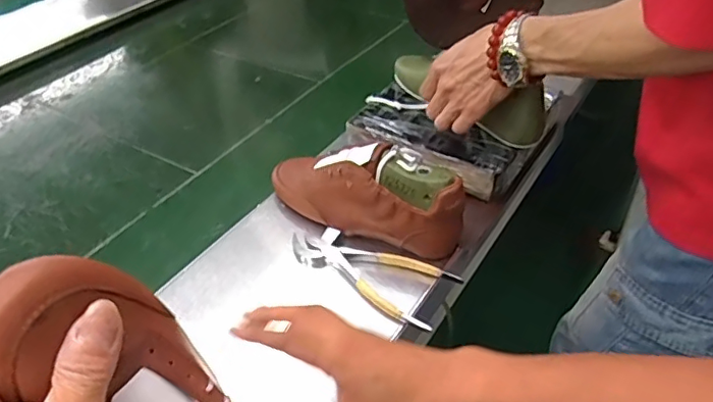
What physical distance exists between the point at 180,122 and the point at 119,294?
0.673 meters

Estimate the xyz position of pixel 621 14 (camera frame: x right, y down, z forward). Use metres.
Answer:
(0.213, -0.149, 0.455)

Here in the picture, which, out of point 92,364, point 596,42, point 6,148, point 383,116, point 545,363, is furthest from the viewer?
point 6,148

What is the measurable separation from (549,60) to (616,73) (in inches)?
2.82

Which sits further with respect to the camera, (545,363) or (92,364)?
(545,363)

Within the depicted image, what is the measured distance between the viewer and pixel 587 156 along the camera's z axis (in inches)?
61.23

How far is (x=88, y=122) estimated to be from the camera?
966 mm

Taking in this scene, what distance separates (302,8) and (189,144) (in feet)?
3.018

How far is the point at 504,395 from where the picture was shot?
1.256 ft

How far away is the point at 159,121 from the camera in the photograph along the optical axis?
92.9cm

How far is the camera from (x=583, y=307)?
75.0cm

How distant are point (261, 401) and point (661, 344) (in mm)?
454

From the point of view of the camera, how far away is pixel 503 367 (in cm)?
39.8

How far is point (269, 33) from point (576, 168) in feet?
3.280

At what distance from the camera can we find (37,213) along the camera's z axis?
790 millimetres

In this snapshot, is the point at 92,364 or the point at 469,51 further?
the point at 469,51

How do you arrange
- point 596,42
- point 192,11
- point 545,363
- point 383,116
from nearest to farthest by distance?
point 545,363 < point 596,42 < point 383,116 < point 192,11

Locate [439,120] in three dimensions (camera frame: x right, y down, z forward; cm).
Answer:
(9.7, -9.3, 66.1)

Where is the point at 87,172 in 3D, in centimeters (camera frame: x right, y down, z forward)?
(-40.2, -4.2, 84.6)

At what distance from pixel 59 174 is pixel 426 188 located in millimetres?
579

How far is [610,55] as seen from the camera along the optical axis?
47.4 centimetres

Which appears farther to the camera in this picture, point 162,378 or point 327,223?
point 327,223

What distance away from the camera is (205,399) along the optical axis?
31.3 centimetres
